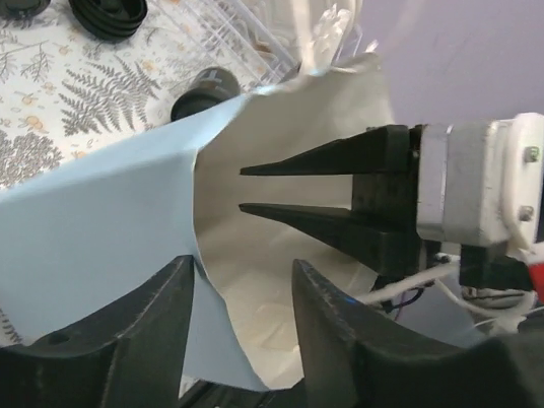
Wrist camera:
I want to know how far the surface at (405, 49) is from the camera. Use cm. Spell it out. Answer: seventy-five centimetres
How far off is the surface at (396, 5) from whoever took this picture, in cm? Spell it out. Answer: seventy-three centimetres
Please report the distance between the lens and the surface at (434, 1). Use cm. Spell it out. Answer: seventy centimetres
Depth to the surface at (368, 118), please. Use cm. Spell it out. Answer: twenty-six centimetres
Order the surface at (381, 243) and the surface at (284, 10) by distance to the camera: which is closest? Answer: the surface at (381, 243)
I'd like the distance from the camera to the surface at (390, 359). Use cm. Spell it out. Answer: five centimetres
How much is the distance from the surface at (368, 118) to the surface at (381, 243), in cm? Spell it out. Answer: ten centimetres
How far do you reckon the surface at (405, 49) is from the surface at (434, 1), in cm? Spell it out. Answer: nine centimetres
